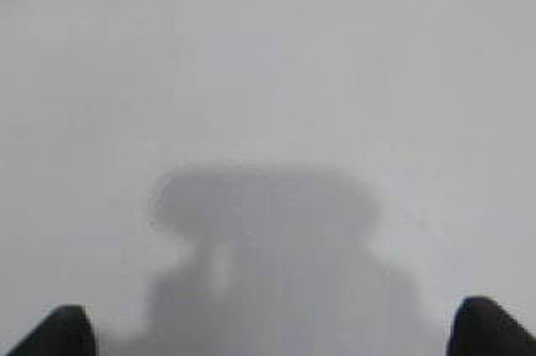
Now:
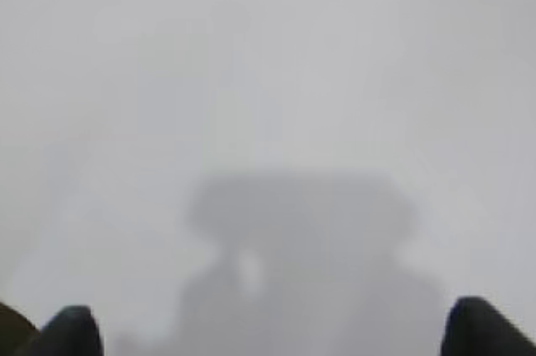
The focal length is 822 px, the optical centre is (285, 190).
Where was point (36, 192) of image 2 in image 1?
out of view
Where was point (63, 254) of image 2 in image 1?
[0, 274]
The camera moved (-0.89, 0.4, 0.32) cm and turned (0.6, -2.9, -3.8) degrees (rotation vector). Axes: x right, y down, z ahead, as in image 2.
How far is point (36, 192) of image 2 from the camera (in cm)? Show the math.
In image 1: out of view, so can't triangulate
Depth ≈ 33.0 cm
